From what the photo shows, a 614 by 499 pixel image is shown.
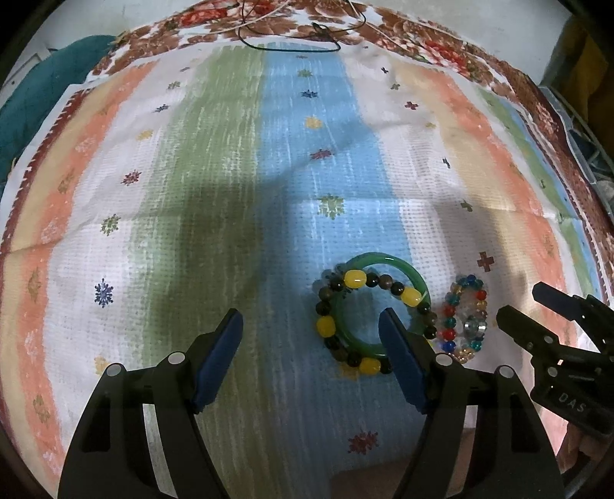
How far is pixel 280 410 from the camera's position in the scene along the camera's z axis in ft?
0.401

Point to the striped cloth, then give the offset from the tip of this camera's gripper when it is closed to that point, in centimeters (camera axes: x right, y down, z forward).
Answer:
[192, 192], offset (-9.8, -8.5, 4.2)

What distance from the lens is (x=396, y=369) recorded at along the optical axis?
0.285 ft

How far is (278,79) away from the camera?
9.83 inches

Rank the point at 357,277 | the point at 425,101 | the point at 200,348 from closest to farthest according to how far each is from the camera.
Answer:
the point at 200,348 → the point at 357,277 → the point at 425,101

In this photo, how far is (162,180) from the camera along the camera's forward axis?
174 millimetres

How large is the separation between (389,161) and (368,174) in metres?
0.031

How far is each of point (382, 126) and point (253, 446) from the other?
0.311 meters

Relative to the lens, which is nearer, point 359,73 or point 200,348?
point 200,348

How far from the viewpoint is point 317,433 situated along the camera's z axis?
11.9cm

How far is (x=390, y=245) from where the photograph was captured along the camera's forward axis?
17.4 centimetres

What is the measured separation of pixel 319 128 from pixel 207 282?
0.181 meters

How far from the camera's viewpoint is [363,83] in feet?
0.883

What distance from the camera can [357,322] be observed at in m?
0.152

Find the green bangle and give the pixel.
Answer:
(384,261)

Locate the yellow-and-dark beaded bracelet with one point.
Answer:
(355, 279)

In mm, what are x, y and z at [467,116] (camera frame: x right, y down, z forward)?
(277, -243, 297)

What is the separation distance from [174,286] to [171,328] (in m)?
0.030

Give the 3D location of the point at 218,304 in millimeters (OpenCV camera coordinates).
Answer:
(-61, 34, 144)

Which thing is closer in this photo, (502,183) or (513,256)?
(513,256)

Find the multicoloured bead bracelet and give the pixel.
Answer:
(466, 319)
